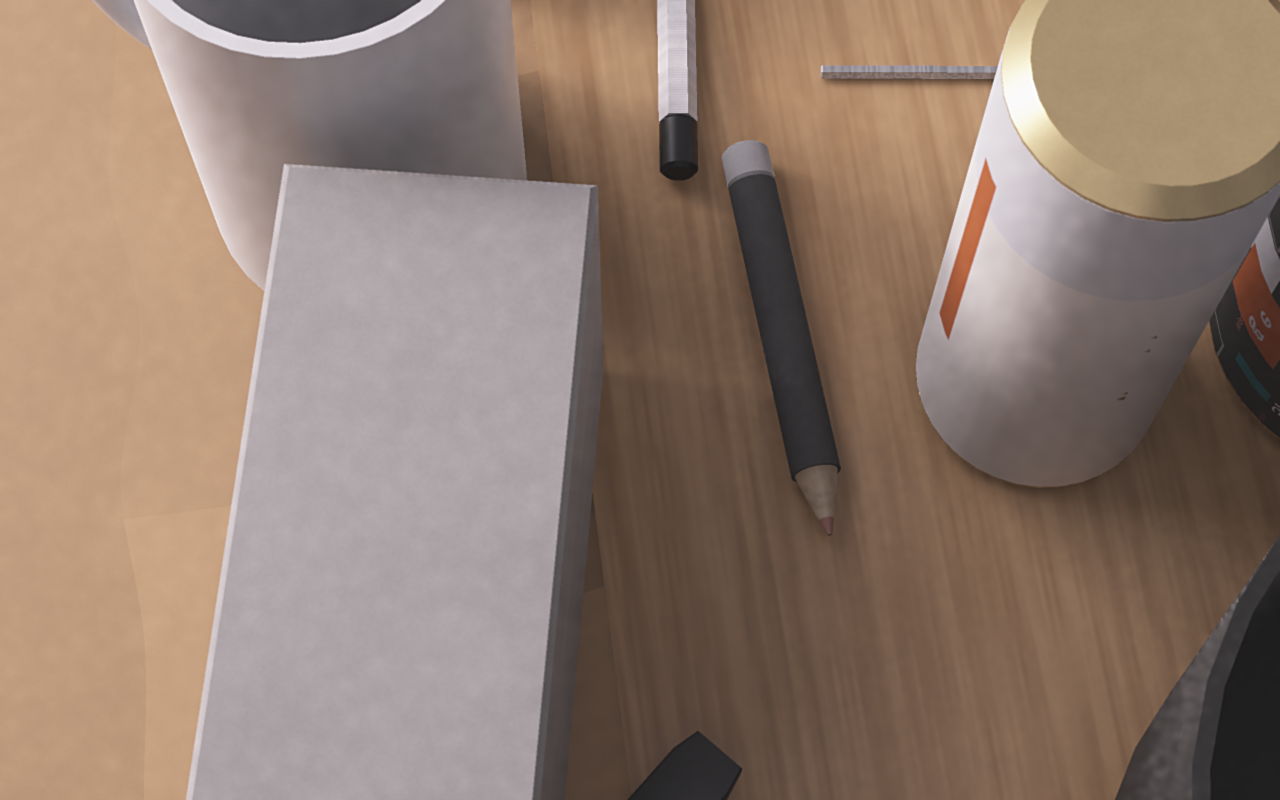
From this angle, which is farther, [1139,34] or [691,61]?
[691,61]

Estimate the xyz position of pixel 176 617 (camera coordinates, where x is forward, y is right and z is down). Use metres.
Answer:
(0.479, -0.098, 0.046)

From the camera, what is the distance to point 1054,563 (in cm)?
48.4

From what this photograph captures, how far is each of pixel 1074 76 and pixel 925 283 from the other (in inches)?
5.38

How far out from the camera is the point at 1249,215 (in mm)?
377

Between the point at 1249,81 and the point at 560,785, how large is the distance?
0.607 ft

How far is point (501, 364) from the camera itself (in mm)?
405

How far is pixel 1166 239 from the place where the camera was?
14.81 inches

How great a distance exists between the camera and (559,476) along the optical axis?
0.397 metres

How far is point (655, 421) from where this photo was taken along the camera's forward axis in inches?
19.52

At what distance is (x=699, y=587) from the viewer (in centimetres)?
48.1

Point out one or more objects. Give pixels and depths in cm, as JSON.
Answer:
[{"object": "pen", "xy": [783, 326], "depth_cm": 49.3}]

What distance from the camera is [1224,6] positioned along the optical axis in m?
0.380

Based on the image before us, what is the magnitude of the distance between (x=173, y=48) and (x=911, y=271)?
17.8 cm

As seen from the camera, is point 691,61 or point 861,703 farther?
point 691,61

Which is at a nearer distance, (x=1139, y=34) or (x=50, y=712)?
(x=1139, y=34)

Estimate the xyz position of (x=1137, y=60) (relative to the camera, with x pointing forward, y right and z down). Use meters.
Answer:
(0.376, 0.083, -0.056)

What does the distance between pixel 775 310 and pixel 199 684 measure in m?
0.147
